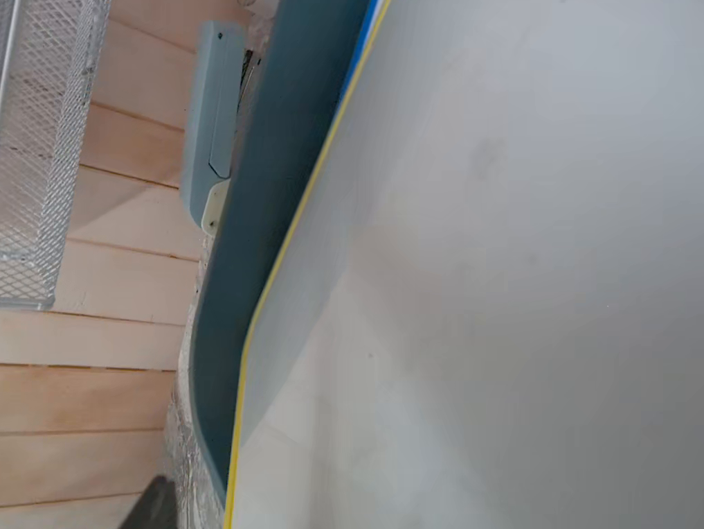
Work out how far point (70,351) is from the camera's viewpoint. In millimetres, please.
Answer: ~415 millimetres
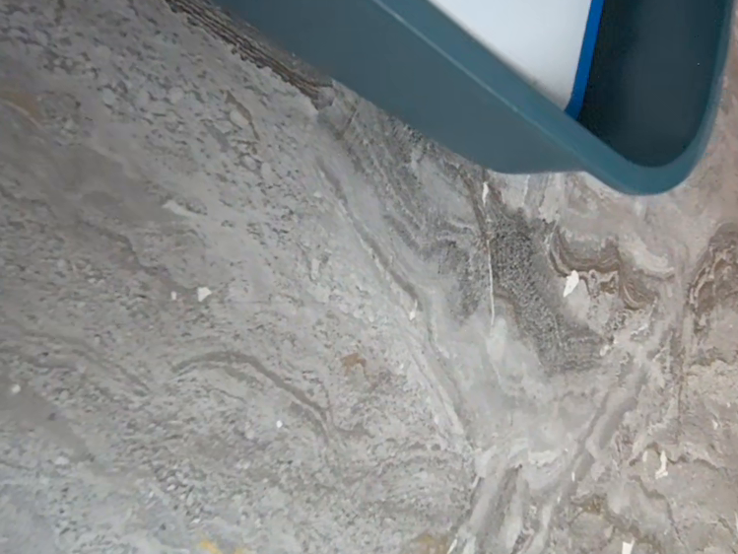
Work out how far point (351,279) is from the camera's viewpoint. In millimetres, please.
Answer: ~209 millimetres
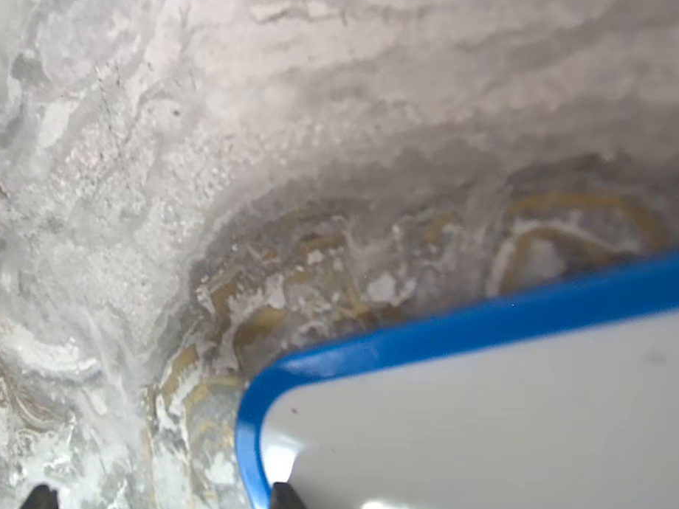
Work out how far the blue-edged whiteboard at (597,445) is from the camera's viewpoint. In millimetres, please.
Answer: ~85 millimetres
